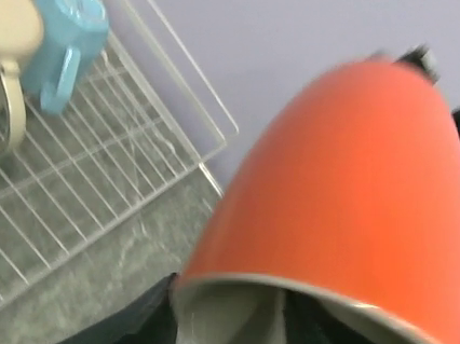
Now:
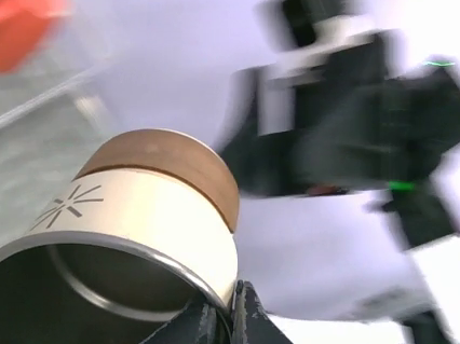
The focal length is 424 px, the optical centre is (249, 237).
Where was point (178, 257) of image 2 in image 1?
moved
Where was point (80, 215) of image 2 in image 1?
moved
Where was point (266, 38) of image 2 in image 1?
hidden
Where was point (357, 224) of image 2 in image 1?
out of view
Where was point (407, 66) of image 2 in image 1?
out of view
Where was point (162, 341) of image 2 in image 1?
on the gripper
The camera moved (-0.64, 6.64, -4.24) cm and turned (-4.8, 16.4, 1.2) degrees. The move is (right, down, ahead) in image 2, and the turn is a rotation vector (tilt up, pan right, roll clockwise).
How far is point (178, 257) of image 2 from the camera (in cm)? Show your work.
Match in image 1: it moved, so can't triangulate
Depth ≈ 11.4 cm
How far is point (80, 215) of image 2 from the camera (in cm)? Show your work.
Match in image 1: it moved, so can't triangulate
Depth ≈ 11.2 cm
